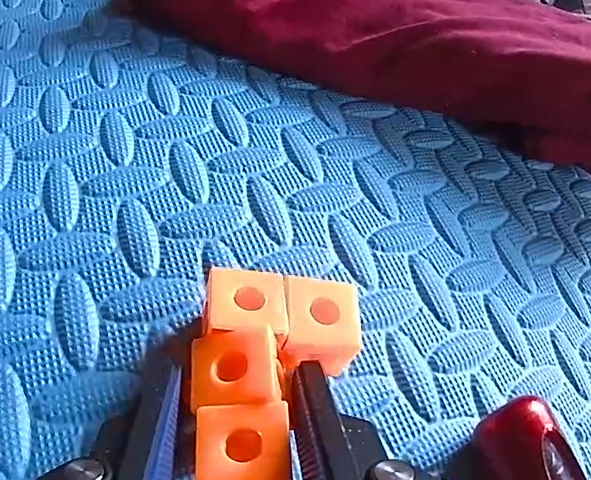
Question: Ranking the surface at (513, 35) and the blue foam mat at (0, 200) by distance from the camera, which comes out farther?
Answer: surface at (513, 35)

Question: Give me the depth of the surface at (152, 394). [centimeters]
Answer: 10.3

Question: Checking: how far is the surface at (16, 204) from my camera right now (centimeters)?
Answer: 15.0

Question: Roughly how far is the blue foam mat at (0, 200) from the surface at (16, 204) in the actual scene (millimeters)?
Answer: 6

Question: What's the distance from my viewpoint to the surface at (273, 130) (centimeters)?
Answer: 20.6

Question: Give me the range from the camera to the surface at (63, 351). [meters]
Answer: 0.127

